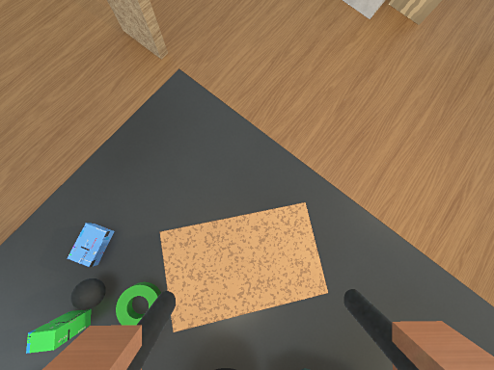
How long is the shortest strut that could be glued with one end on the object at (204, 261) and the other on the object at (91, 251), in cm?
roughly 9.4 centimeters
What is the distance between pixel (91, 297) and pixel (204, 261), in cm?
roughly 17.2 centimeters
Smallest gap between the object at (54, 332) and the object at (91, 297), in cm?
roughly 0.7 centimeters
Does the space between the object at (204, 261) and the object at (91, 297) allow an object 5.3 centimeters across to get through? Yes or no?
yes
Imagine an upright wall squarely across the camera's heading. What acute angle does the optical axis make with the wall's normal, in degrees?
roughly 78 degrees
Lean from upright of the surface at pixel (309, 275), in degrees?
roughly 90 degrees
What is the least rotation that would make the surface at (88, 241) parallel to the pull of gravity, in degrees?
roughly 90 degrees
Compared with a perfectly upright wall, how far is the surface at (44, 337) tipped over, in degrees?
roughly 90 degrees
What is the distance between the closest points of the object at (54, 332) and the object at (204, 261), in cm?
roughly 13.7 centimeters
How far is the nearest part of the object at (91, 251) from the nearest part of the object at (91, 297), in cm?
roughly 1.7 centimeters
